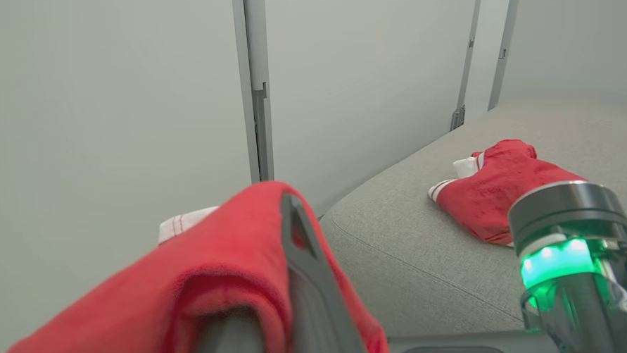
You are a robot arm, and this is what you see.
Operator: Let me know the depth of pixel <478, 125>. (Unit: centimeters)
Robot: 91.6 centimeters.
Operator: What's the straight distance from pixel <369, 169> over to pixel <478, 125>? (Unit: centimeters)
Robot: Roughly 36.5 centimeters.
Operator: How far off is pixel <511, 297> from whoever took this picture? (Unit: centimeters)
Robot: It's about 39.5 centimeters away.
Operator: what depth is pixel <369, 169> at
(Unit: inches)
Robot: 46.3 inches, roughly.
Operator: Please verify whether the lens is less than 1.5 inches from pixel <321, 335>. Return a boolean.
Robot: false
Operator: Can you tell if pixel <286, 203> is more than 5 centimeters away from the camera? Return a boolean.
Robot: true
